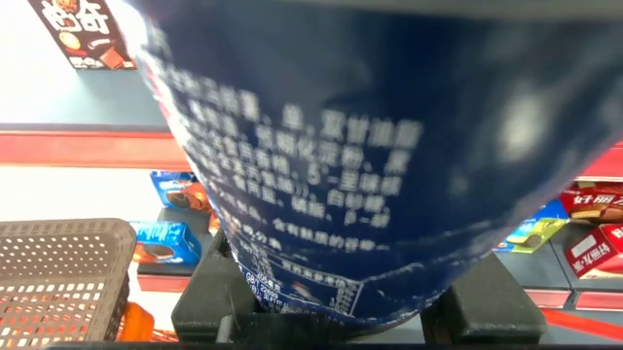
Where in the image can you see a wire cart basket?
[58,273]

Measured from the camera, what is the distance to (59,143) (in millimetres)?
312

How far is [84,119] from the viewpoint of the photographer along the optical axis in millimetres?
321

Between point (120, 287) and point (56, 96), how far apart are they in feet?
0.73

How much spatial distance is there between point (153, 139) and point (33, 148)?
126 mm

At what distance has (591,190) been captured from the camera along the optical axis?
59.3 cm

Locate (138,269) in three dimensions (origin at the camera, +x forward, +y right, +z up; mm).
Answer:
(626, -332, -178)

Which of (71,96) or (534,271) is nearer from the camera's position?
(71,96)

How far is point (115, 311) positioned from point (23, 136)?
0.20m

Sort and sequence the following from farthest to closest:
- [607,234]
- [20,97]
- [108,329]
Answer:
1. [607,234]
2. [20,97]
3. [108,329]

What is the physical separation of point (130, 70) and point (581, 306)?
2.827ft

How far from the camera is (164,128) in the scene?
0.31 m

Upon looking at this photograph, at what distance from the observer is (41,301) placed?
0.32 meters

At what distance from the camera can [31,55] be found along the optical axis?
38.6cm

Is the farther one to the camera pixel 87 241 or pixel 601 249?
pixel 601 249

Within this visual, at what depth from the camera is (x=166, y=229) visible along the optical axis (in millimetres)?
586

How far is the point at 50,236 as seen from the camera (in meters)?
0.30

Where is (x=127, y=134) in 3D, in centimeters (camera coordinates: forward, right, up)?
(30.5, -17.3, 4.2)
